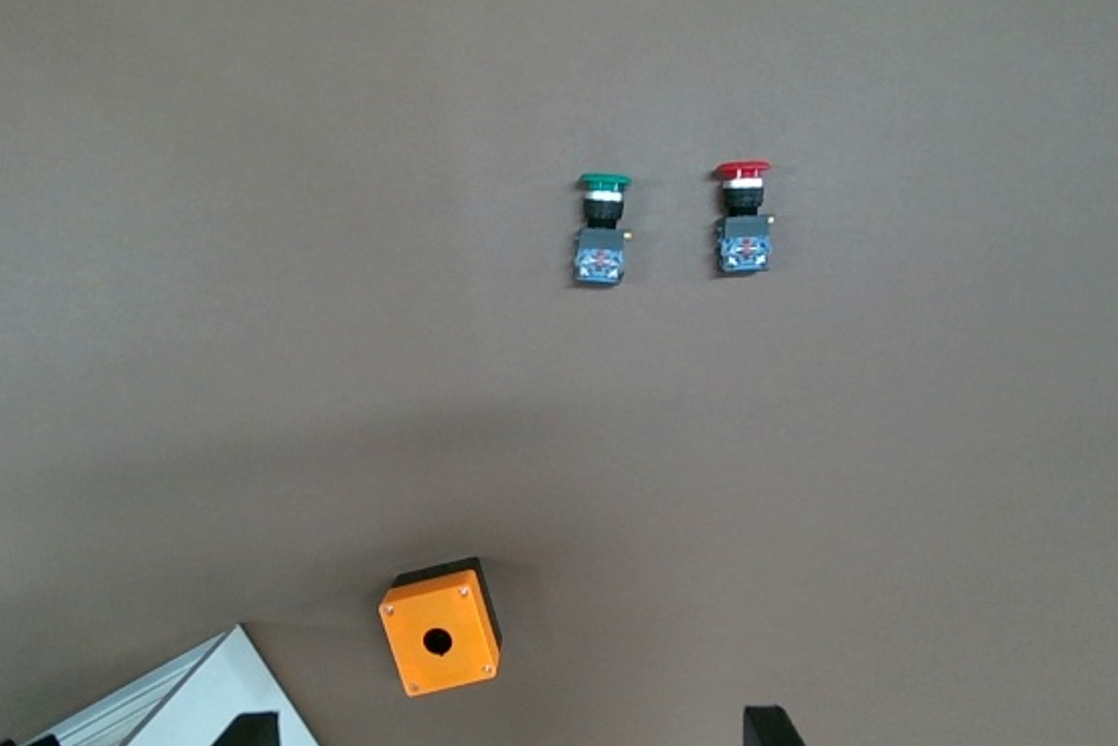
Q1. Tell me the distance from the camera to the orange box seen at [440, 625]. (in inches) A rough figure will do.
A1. 23 inches or so.

